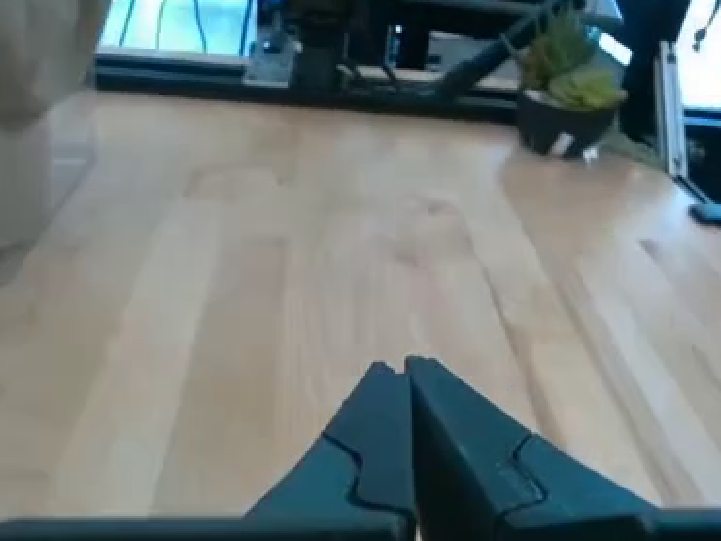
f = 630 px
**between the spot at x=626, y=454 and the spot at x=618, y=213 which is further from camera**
spot at x=618, y=213

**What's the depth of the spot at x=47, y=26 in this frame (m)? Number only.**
0.335

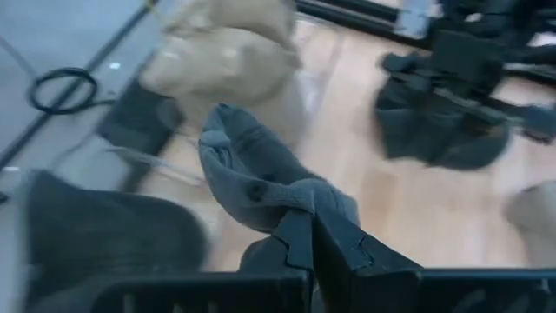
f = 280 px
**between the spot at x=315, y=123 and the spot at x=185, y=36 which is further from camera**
spot at x=315, y=123

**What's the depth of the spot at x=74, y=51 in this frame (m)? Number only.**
1.636

